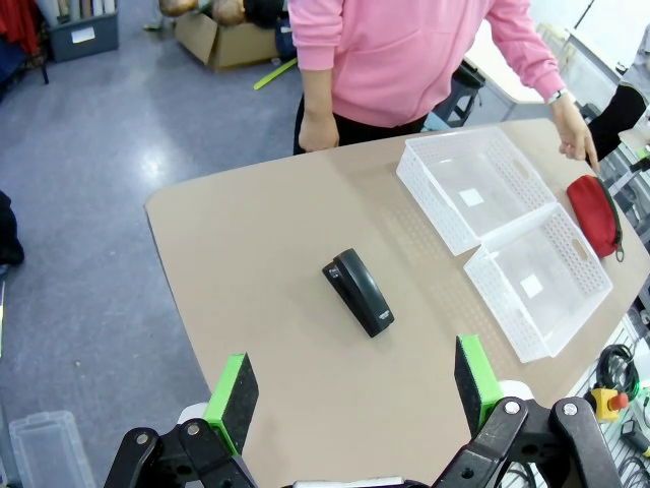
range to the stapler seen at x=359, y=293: 46.6 cm
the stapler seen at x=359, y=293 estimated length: 11.2 cm
